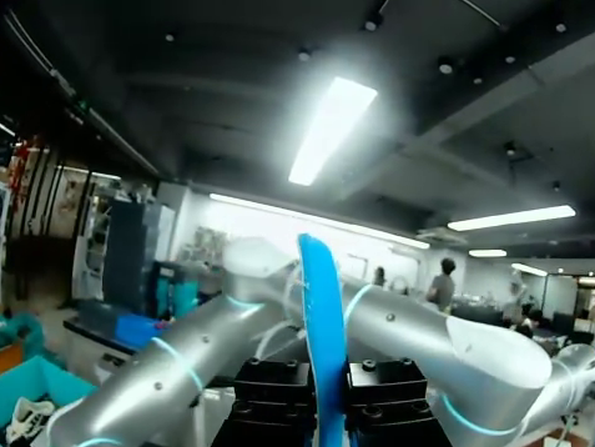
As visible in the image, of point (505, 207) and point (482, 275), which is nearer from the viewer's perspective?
point (505, 207)

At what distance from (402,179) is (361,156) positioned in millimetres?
920

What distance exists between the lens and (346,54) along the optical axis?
202.9 cm

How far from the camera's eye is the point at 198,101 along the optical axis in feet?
11.021

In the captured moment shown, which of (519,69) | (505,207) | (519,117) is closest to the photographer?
(519,69)

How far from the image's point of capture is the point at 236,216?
592.2 cm

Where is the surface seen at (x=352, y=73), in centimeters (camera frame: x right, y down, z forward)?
(48.7, -147.9, 223.8)

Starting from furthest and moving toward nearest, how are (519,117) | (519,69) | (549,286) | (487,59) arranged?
(549,286) → (519,117) → (487,59) → (519,69)

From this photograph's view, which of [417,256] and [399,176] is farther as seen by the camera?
[417,256]

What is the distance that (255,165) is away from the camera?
17.246ft

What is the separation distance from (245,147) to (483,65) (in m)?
3.915

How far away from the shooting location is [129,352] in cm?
106.0

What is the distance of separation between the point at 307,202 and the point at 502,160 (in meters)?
3.903

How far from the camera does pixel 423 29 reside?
4.774ft

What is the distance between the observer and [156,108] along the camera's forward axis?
368.9 centimetres

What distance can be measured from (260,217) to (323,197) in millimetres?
1488

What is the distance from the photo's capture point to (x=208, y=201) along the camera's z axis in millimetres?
5937

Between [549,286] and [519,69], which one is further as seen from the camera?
[549,286]

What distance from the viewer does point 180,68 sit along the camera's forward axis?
2376 mm

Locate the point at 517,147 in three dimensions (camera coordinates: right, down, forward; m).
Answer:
(2.598, -0.997, 2.278)

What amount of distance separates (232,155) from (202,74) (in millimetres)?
2647

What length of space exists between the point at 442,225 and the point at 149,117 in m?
5.946

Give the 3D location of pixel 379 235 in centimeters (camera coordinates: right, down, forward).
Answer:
(183.5, 25.5, 569.7)
